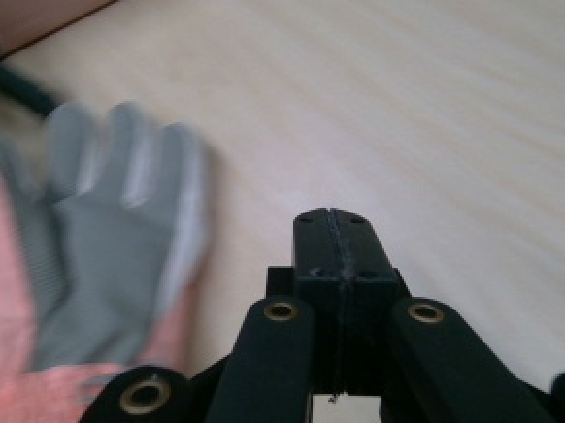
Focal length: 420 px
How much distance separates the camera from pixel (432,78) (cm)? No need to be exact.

Roughly 24 cm

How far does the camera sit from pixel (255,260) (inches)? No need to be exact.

Roughly 8 in

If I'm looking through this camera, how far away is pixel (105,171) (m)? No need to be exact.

Roughly 0.22 m

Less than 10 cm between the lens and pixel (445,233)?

No

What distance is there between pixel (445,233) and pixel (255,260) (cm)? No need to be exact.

Roughly 9 cm

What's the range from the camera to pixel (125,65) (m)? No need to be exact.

Roughly 0.28 m

